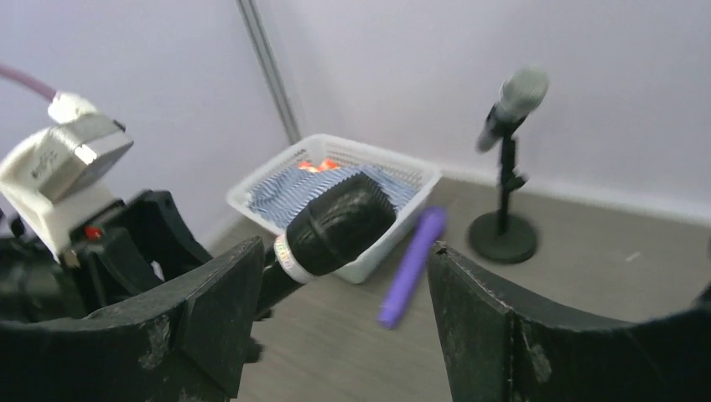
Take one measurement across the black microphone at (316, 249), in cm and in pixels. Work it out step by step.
True span ≈ 4.0 cm
Edges: (296, 216), (331, 272)
Span in pixels = √((331 − 296)² + (272 − 216)²) = 66 px
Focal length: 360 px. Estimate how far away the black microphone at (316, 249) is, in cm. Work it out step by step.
Depth = focal length × true span / span in pixels = 360 × 4.0 / 66 = 21.8 cm
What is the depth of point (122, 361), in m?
0.060
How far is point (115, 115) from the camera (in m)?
0.641
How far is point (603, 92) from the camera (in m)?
0.545
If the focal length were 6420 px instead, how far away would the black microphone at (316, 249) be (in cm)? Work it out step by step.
Depth = focal length × true span / span in pixels = 6420 × 4.0 / 66 = 389.1 cm
